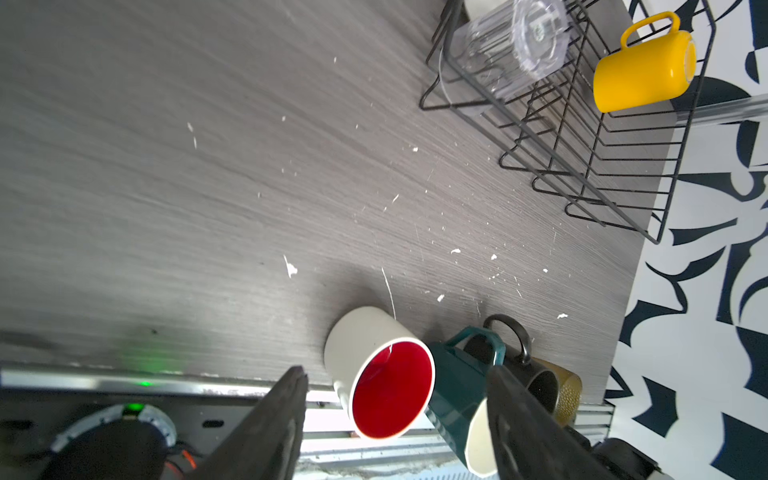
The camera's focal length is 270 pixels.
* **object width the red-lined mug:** 8.5cm
